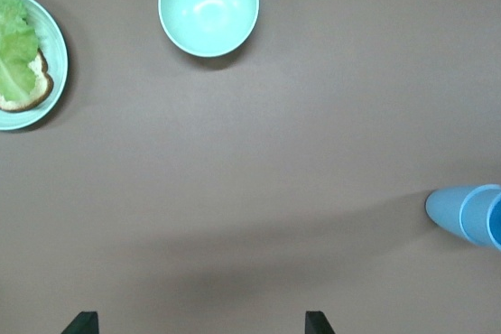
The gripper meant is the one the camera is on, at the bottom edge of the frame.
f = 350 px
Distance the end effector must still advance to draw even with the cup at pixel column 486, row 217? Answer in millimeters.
About 235 millimeters.
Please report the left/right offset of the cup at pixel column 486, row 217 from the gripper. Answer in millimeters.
309 millimeters right.
